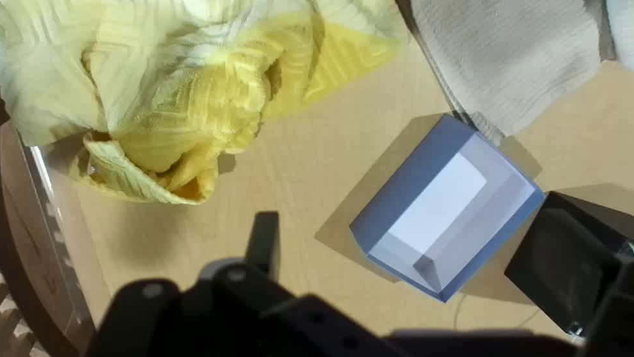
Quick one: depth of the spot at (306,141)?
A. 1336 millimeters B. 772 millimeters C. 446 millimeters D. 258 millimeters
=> C
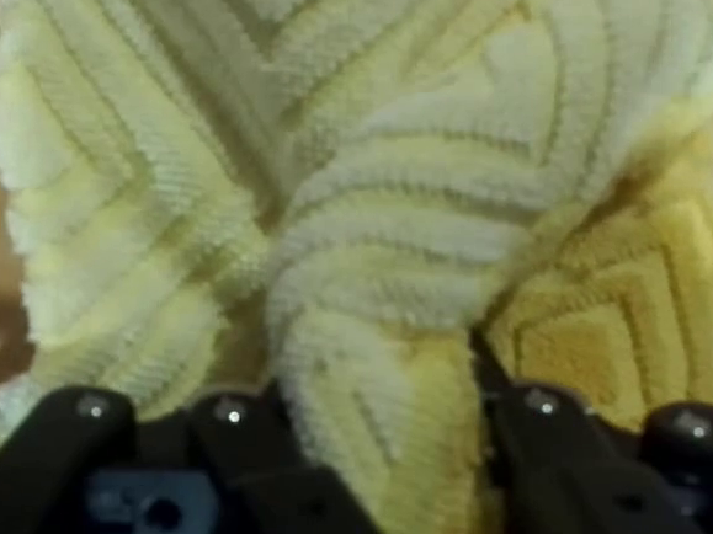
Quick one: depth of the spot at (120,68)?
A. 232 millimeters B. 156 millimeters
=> B
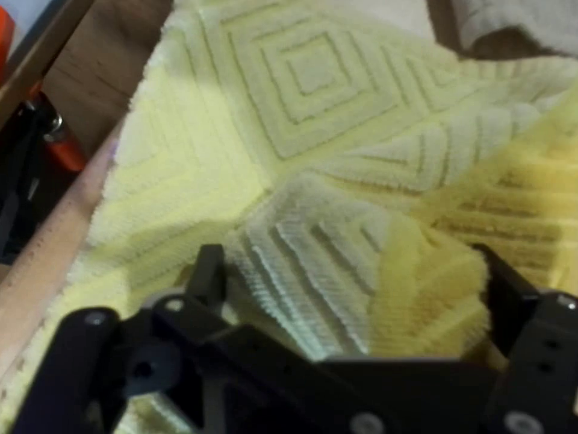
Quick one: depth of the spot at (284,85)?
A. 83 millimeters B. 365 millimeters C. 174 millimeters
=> C
